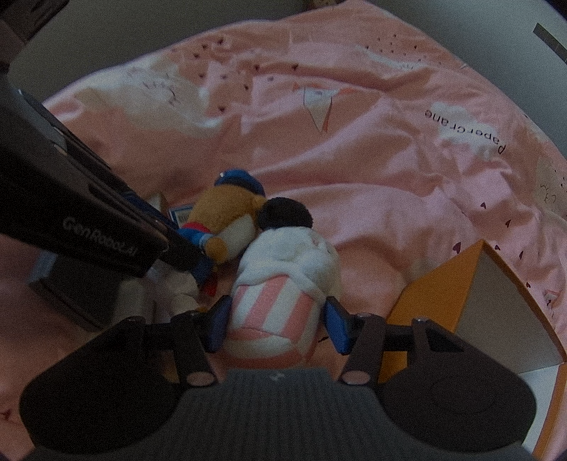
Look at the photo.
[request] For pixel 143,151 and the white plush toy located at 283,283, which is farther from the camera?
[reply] Pixel 143,151.
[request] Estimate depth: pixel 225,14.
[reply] 1051 mm.
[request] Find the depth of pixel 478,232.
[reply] 303 mm.
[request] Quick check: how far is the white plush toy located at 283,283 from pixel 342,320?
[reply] 39 mm.
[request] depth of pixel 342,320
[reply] 104 mm.
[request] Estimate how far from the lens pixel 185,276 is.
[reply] 145 mm.
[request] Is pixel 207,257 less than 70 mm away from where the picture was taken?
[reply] No.
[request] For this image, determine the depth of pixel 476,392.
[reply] 42 mm.
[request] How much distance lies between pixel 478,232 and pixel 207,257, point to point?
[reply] 359 mm.
